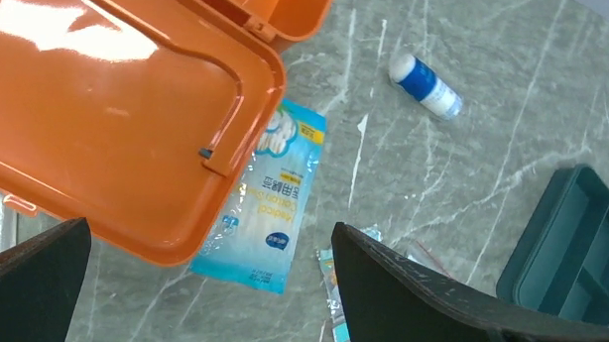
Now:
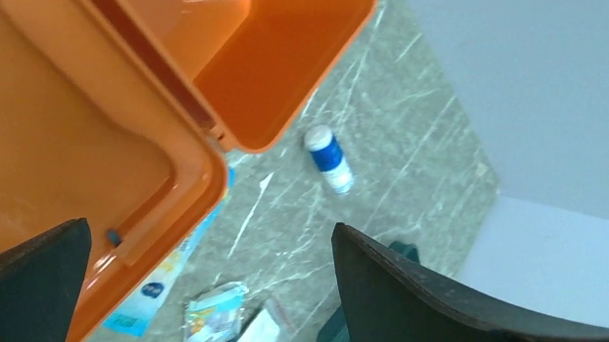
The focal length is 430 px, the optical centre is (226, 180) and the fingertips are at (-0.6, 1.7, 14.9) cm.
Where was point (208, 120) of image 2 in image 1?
[243, 15]
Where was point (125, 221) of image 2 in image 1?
[210, 137]
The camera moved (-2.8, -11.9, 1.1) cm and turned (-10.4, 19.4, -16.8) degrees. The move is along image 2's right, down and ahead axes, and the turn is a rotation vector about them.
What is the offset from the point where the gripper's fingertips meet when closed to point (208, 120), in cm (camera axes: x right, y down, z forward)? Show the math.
In image 1: (243, 15)
Lens distortion: small
Without the rotation = (243, 15) rotated by (10.4, -19.4, 16.8) degrees = (157, -97)
Disparity in y = -97 − 120 = -217 px
Pixels from centre = -97 − 180 = -277 px
Depth = (focal length × move down − pixels from centre × move ahead) / disparity = (430 × (-11.9) − (-277) × 1.1) / (-217) = (-5117 − (-304.7)) / (-217) = -4812.3 / (-217) = 22.2 cm
Right of the camera = (x − centre x) × depth / focal length = (208 − 226) × 22.2 / 430 = -0.9 cm
Down from the camera = (y − centre y) × depth / focal length = (120 − 180) × 22.2 / 430 = -3.1 cm
Offset = (right, down, depth) − fingertips = (-0.9, -3.1, 22.2) − (-0.6, 1.7, 14.9) = (-0.3, -4.8, 7.3) cm
Between the fingers? no
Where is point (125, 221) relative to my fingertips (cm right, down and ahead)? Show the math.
In image 1: (210, 137)
Lens distortion: small
Without the rotation = (210, 137) rotated by (10.4, -19.4, 16.8) degrees = (82, 24)
Disparity in y = 24 − 221 = -197 px
Pixels from centre = 24 − 180 = -156 px
Depth = (focal length × move down − pixels from centre × move ahead) / disparity = (430 × (-11.9) − (-156) × 1.1) / (-197) = (-5117 − (-171.6)) / (-197) = -4945.4 / (-197) = 25.1 cm
Right of the camera = (x − centre x) × depth / focal length = (125 − 226) × 25.1 / 430 = -5.9 cm
Down from the camera = (y − centre y) × depth / focal length = (221 − 180) × 25.1 / 430 = 2.4 cm
Offset = (right, down, depth) − fingertips = (-5.9, 2.4, 25.1) − (-0.6, 1.7, 14.9) = (-5.3, 0.7, 10.2) cm
Between the fingers? no
